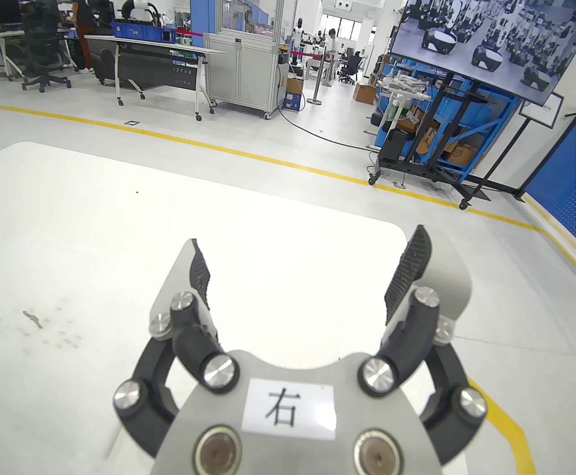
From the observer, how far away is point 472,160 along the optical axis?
7.481 feet

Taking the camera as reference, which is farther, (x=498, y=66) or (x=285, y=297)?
(x=498, y=66)

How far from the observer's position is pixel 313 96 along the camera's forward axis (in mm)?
4156

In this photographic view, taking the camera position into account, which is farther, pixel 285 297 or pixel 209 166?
pixel 209 166

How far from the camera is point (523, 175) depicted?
241.2 cm

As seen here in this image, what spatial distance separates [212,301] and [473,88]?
2.393 meters

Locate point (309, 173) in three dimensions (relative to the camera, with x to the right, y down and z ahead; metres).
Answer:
(0.149, -0.517, 2.085)

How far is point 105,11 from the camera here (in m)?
2.517

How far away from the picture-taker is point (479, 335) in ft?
3.658

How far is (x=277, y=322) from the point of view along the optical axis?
298 millimetres

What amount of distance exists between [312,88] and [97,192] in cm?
492.3

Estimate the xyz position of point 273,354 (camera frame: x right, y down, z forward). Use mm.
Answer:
(-26, 161, 268)

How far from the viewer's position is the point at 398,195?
2.058 m

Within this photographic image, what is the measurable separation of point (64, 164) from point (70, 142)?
2163mm

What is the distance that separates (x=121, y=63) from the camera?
94.84 inches

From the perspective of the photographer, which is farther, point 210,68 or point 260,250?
point 210,68

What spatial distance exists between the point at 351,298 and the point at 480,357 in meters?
1.210
